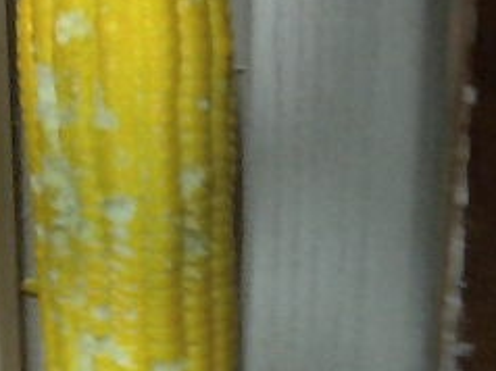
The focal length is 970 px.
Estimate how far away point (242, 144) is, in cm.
26.0
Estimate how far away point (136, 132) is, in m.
0.218
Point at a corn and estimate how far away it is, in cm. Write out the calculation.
Location: (121, 7)
Endpoints: (39, 292), (237, 281)
Size in pixels = √((237 − 39)² + (292 − 281)²) = 198 px
Actual size ≈ 4.8 cm
Distance = focal length × actual size / size in pixels = 970 × 4.8 / 198 = 23.5 cm
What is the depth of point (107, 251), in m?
0.223
